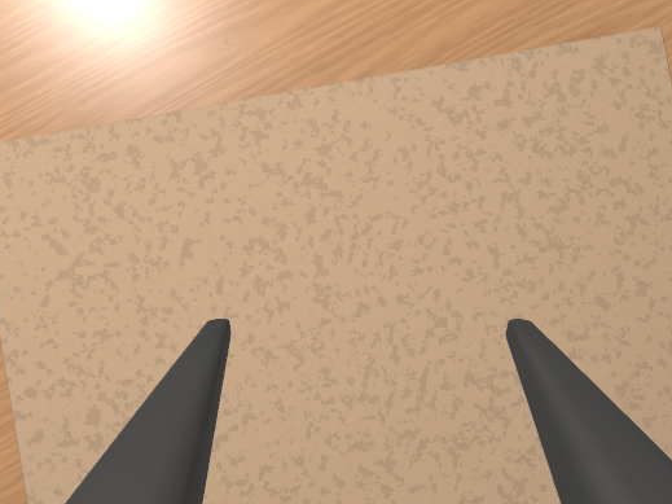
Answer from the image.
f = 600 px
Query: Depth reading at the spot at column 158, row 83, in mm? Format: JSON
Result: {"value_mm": 234}
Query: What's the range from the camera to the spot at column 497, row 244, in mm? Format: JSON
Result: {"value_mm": 216}
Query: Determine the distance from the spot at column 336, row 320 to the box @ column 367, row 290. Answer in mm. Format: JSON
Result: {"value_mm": 15}
